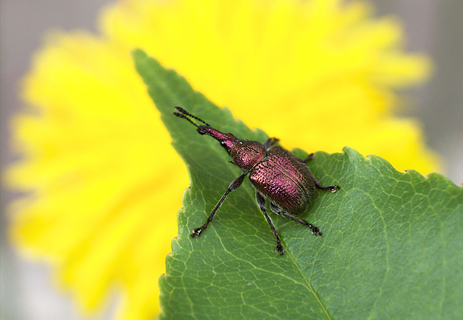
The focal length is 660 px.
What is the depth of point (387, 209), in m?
0.027
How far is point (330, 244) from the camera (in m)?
0.027
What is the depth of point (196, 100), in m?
0.031
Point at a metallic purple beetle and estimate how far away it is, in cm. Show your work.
Position in the image: (265, 176)
Edges: (176, 108), (321, 233)
Span in the image = sqrt((321 - 176)^2 + (233 - 108)^2) = 191 px
True span: about 1.0 cm
Depth = focal length * true span / span in the image = 660 * 1.0 / 191 = 3.5 cm
